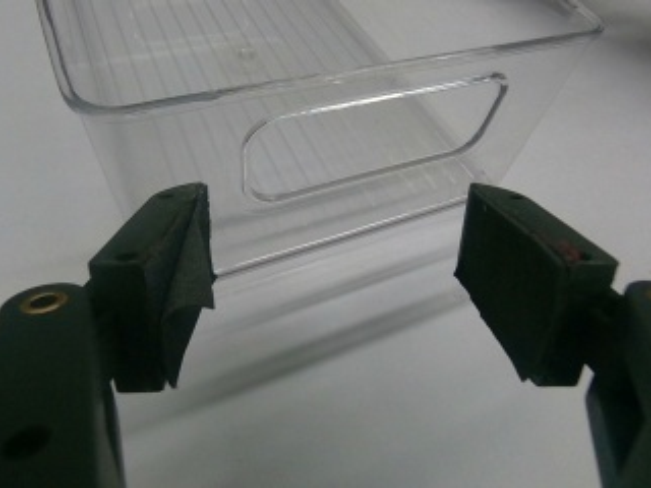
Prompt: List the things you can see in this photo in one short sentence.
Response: A clear plastic bin, a pale surface and two dark gripper fingers are in view.

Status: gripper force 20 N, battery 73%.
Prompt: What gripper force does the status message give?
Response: The gripper force is 20 N.

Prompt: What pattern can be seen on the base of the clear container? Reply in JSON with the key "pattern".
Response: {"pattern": "parallel lines"}

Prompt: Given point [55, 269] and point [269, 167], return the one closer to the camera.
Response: point [55, 269]

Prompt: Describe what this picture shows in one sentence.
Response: Two dark gripper fingers are held open in front of a clear plastic bin with a rounded opening in its side, on a pale surface.

